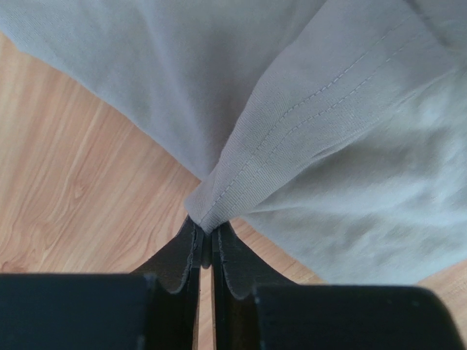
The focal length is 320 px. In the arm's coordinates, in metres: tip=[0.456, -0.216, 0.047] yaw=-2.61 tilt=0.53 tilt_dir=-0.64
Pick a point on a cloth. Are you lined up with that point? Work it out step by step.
Cloth: at (275, 55)
Where the gripper would land: (220, 191)
Error right in the image ≈ 0.024 m
Error up in the image ≈ 0.072 m
Image right, in the arm's axes = (cos(yaw), sin(yaw)) = (cos(-2.61), sin(-2.61)) = (-0.862, -0.507)
Image up, in the arm's axes = (-sin(yaw), cos(yaw)) = (0.507, -0.862)
Move = error right * image right + error up * image up = 0.024 * (-0.862, -0.507) + 0.072 * (0.507, -0.862) = (0.016, -0.074) m
Goal = tip + move = (0.456, -0.216) + (0.016, -0.074) = (0.472, -0.290) m
Length of the move = sqrt(0.016^2 + (-0.074)^2) = 0.076 m
Lined up (within 0.02 m)? 0.076 >= 0.02, so no
